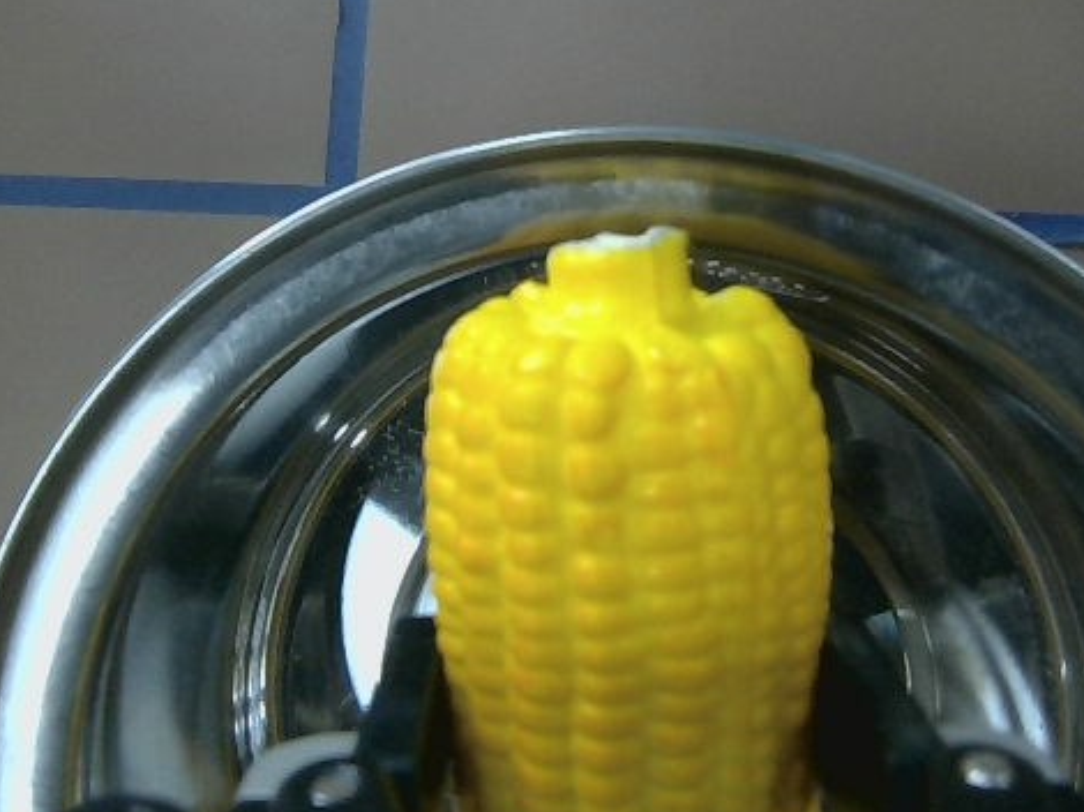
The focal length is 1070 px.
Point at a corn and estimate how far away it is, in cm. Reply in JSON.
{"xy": [626, 446], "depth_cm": 13.0}
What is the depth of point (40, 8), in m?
0.34
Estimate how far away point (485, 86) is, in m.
0.32
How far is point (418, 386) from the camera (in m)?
0.24
